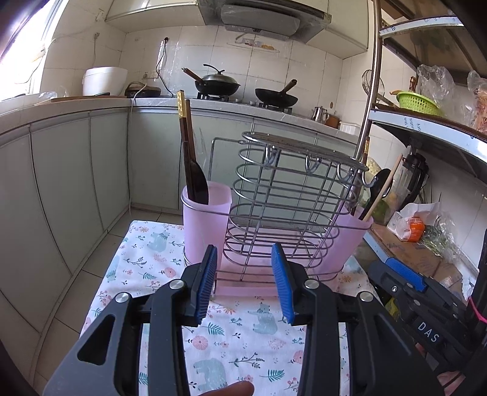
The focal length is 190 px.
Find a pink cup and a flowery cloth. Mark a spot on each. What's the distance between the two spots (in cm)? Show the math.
Pink cup: pixel (205, 228), depth ≈ 20.8 cm
Flowery cloth: pixel (244, 338), depth ≈ 20.6 cm
Gap in the image plane ≈ 16.2 cm
Depth gap = 20.8 − 20.6 = 0.2 cm
Straight-line distance = √(gap in the image plane² + depth gap²) = √(16.2² + 0.2²) = 16.2 cm
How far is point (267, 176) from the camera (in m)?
1.11
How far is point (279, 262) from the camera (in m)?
0.10
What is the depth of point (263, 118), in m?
0.96
